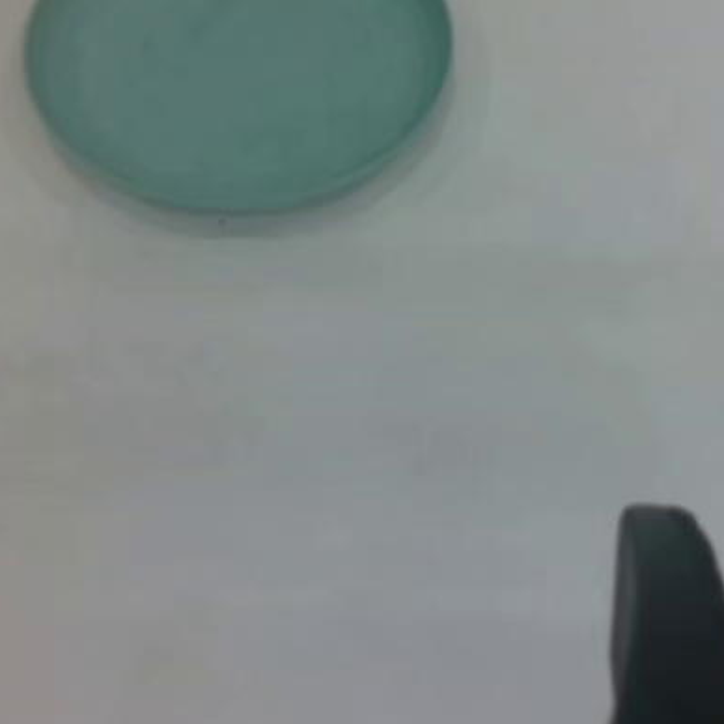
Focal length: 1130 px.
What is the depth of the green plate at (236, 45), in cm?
53.7
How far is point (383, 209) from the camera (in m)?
0.519
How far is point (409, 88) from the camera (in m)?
0.547
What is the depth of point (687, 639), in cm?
9.6
